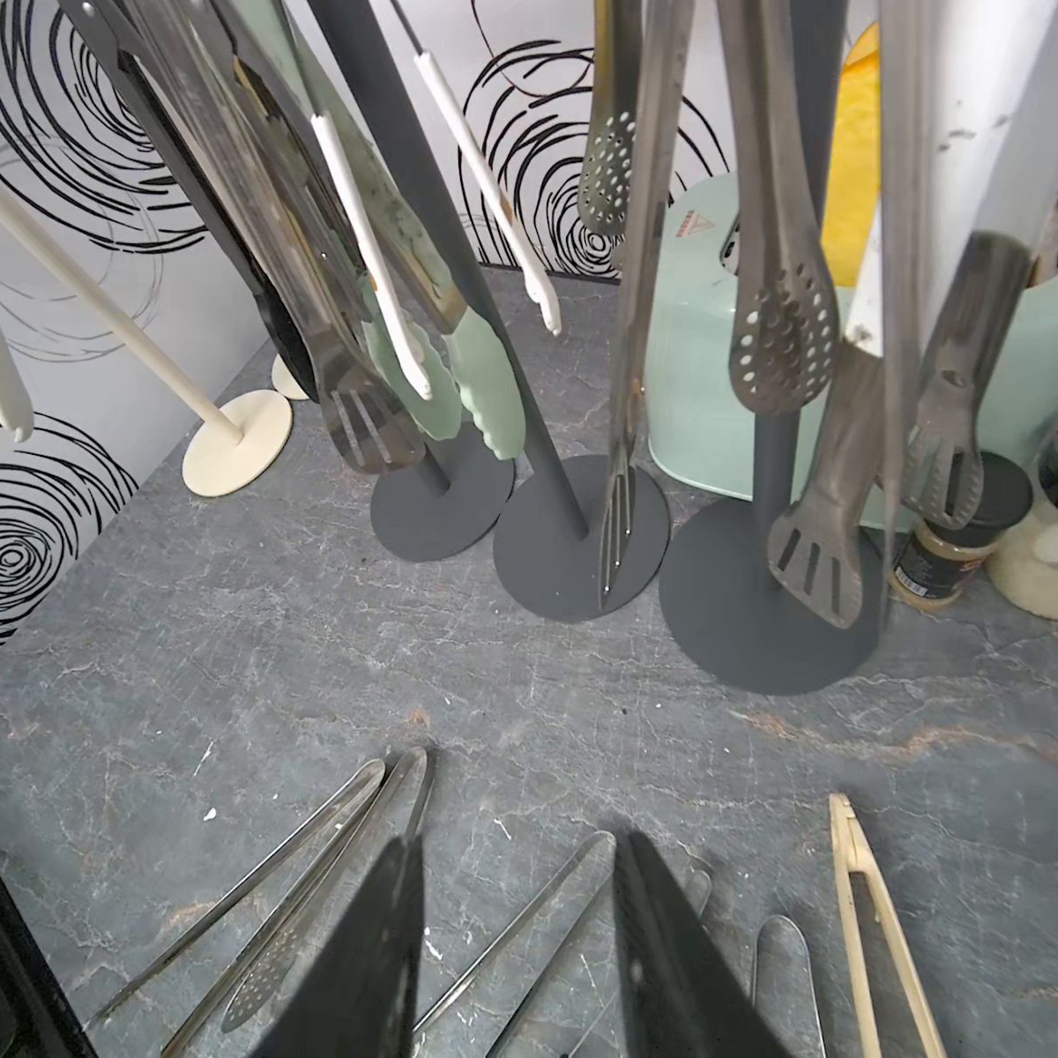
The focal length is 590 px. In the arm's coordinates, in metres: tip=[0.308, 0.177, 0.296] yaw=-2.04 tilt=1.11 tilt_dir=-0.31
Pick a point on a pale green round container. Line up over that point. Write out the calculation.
Pale green round container: pixel (700, 420)
Going straight down, the gripper lands at: (677, 946)
Gap right in the picture ≈ 0.062 m
Gap up in the picture ≈ 0.259 m
Picture right, in the arm's axes = (cos(yaw), sin(yaw)) = (cos(-2.04), sin(-2.04)) = (-0.452, -0.892)
Picture up, in the arm's axes = (-sin(yaw), cos(yaw)) = (0.892, -0.452)
Move = gap right × picture right + gap up × picture up = 0.062 × (-0.452, -0.892) + 0.259 × (0.892, -0.452) = (0.203, -0.172) m
New position = tip + move = (0.308, 0.177) + (0.203, -0.172) = (0.511, 0.005) m
Distance to move = √(0.203² + (-0.172)²) = 0.266 m
Lined up to begin with (within 0.02 m)? 0.266 ≥ 0.02, so no
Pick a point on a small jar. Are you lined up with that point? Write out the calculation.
Small jar: pixel (941, 556)
Going straight down, the gripper lands at: (677, 946)
Gap right in the picture ≈ 0.168 m
Gap up in the picture ≈ 0.158 m
Picture right, in the arm's axes = (cos(yaw), sin(yaw)) = (cos(-2.04), sin(-2.04)) = (-0.452, -0.892)
Picture up, in the arm's axes = (-sin(yaw), cos(yaw)) = (0.892, -0.452)
Move = gap right × picture right + gap up × picture up = 0.168 × (-0.452, -0.892) + 0.158 × (0.892, -0.452) = (0.065, -0.221) m
New position = tip + move = (0.308, 0.177) + (0.065, -0.221) = (0.373, -0.044) m
Distance to move = √(0.065² + (-0.221)²) = 0.230 m
Lined up (within 0.02 m)? 0.230 ≥ 0.02, so no
